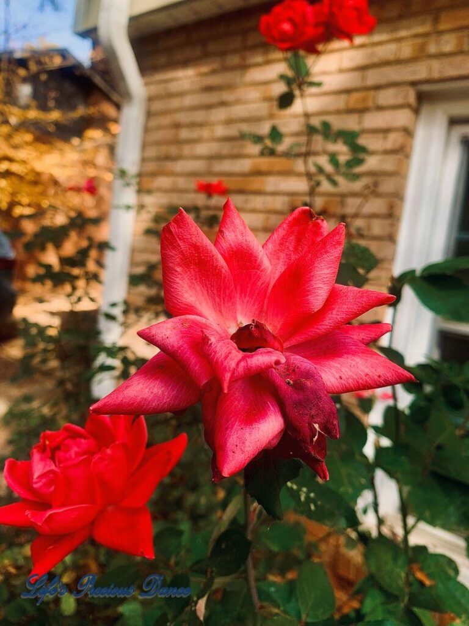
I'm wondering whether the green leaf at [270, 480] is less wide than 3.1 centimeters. Yes
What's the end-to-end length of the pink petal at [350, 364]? About 3.7 centimeters
